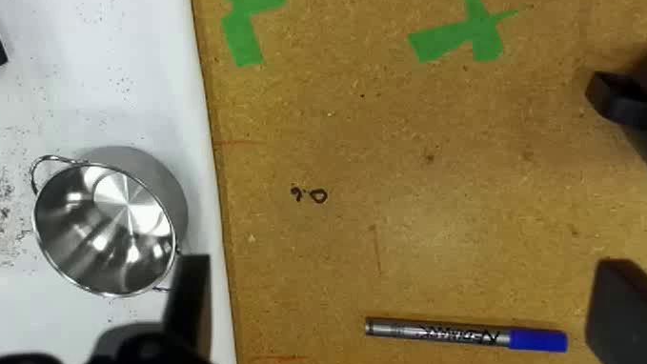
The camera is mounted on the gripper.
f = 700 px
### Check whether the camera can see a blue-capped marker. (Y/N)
Y.

